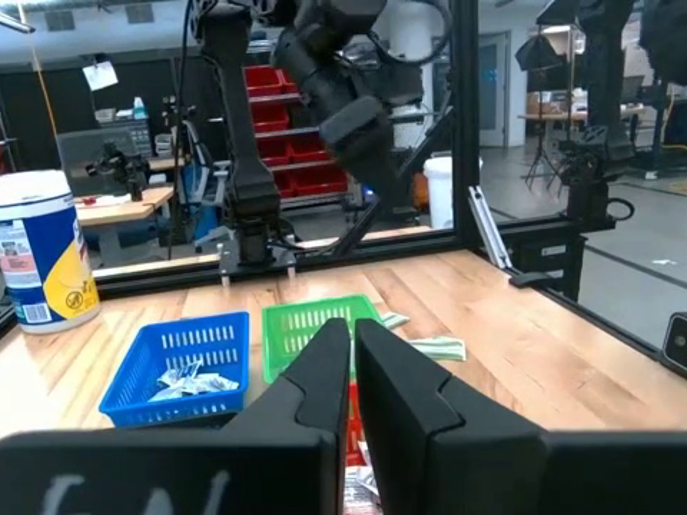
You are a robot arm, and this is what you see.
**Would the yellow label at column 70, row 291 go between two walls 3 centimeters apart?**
No

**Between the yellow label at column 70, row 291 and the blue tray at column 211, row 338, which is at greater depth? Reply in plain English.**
Out of the yellow label at column 70, row 291 and the blue tray at column 211, row 338, the one further from the camera is the yellow label.

